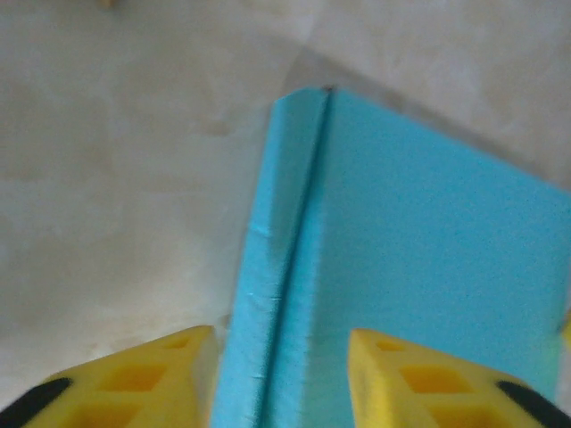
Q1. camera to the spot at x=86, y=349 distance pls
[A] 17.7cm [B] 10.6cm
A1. B

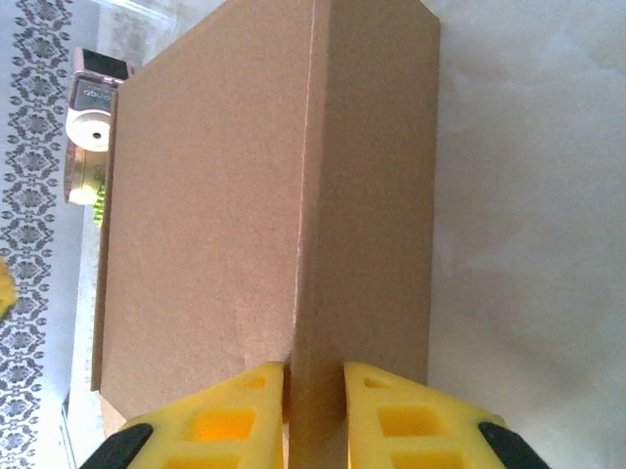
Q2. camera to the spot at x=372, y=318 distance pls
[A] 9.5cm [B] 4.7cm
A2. A

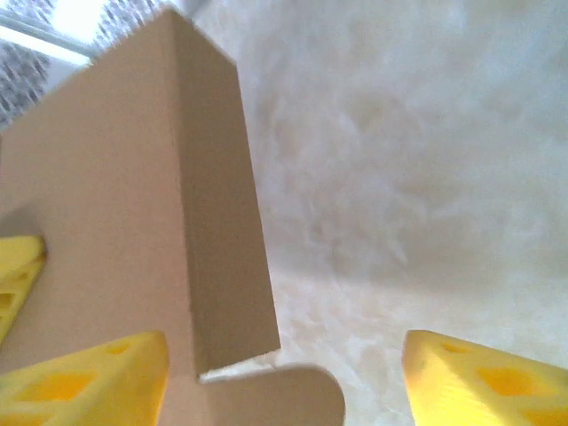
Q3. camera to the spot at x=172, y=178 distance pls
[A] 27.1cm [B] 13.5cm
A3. B

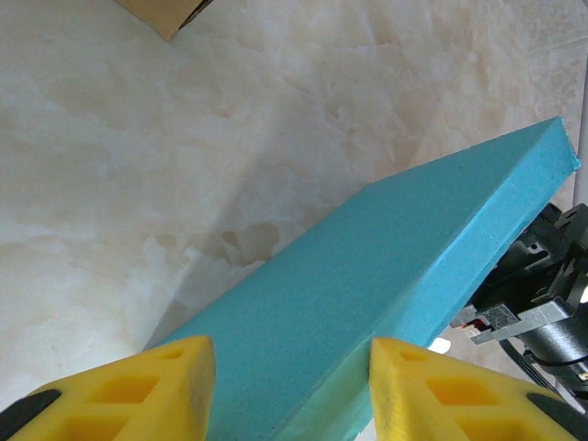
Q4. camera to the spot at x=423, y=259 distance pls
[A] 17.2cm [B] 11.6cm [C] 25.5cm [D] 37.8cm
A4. B

